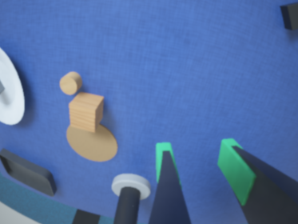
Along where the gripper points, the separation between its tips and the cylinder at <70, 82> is 136 millimetres.
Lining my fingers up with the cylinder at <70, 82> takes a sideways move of 142 millimetres to the left.
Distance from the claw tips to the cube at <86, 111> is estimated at 169 millimetres.
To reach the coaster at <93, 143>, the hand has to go left.
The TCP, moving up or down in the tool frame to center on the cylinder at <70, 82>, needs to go 30 millimetres up.
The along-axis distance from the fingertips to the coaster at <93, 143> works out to 184 millimetres.
